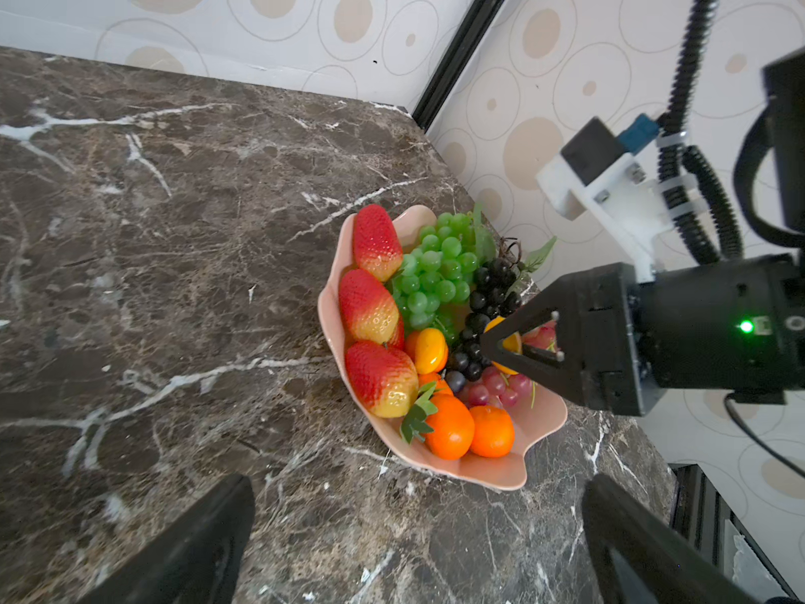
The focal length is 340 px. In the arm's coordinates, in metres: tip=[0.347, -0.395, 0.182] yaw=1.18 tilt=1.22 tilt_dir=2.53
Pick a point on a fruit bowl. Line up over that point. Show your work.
Fruit bowl: at (492, 476)
Going straight down, the gripper lands at: (272, 554)
Gap right in the image: about 0.129 m
Gap up in the image: about 0.043 m
Image right, in the arm's axes = (cos(yaw), sin(yaw)) = (cos(1.18), sin(1.18)) = (0.381, 0.925)
Image up, in the arm's axes = (-sin(yaw), cos(yaw)) = (-0.925, 0.381)
Move = gap right * image right + gap up * image up = 0.129 * (0.381, 0.925) + 0.043 * (-0.925, 0.381) = (0.009, 0.136) m
New position = tip + move = (0.347, -0.395) + (0.009, 0.136) = (0.356, -0.259) m
Distance to move = sqrt(0.009^2 + 0.136^2) = 0.136 m
Lined up already (within 0.02 m)? 0.136 >= 0.02, so no
